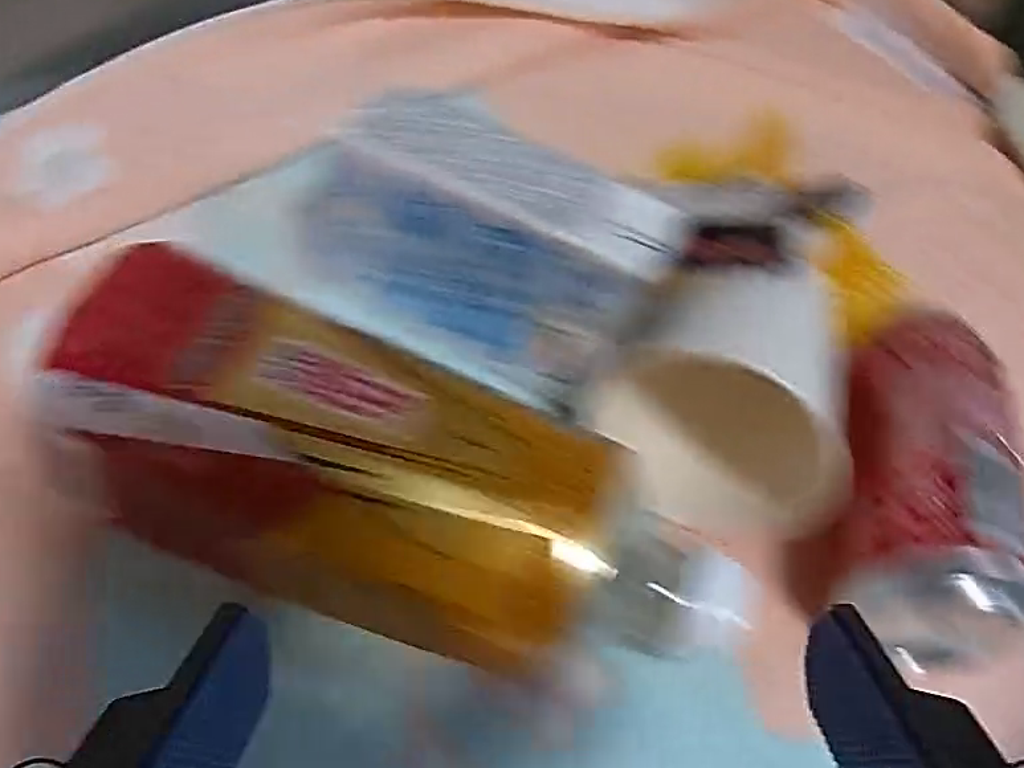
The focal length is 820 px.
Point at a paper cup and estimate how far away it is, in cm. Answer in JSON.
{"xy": [726, 407], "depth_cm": 21.5}
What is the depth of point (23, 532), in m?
0.191
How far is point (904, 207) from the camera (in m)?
0.404
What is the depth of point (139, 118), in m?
0.277
